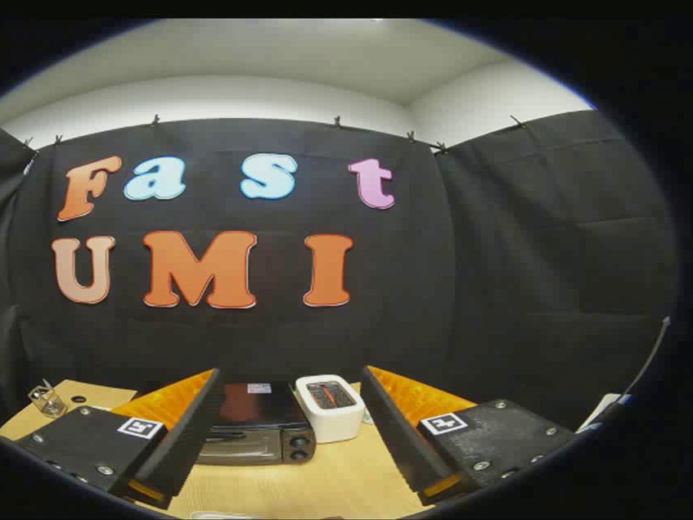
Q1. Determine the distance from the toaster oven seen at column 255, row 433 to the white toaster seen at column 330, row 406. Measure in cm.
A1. 21.0

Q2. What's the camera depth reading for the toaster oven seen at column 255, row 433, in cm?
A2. 38.2

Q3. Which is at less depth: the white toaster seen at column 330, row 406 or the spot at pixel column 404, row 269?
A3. white toaster seen at column 330, row 406

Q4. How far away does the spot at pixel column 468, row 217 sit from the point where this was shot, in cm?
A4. 116.8

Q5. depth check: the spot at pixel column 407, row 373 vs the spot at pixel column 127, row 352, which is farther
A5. spot at pixel column 407, row 373

